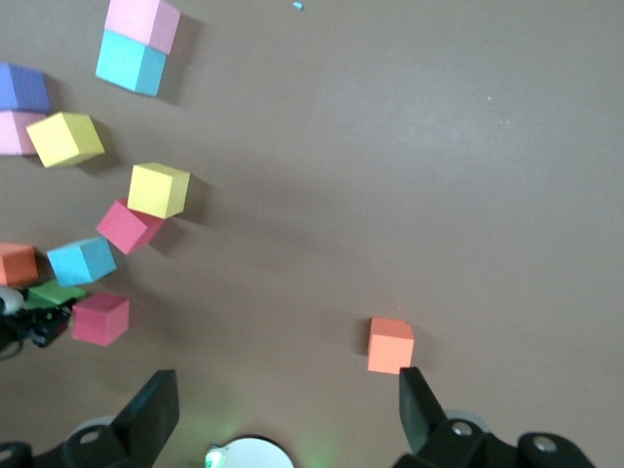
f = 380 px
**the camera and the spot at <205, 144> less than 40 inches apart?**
yes

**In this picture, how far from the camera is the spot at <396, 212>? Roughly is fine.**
22 inches

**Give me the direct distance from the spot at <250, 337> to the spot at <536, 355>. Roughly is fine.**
18 inches

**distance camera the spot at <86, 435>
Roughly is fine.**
4 inches

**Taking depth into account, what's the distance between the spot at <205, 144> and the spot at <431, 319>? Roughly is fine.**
17 inches

